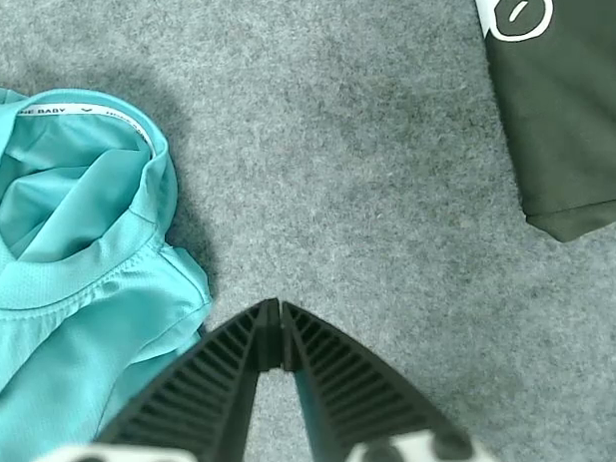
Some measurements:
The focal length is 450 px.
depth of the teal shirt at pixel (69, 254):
19 centimeters
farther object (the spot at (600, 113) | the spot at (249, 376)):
the spot at (600, 113)
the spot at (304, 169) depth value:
25 centimeters
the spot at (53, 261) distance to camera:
19 centimeters
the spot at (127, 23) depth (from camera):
26 centimeters
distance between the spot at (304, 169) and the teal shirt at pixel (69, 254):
13 centimeters
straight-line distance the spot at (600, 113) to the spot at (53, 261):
27 centimeters
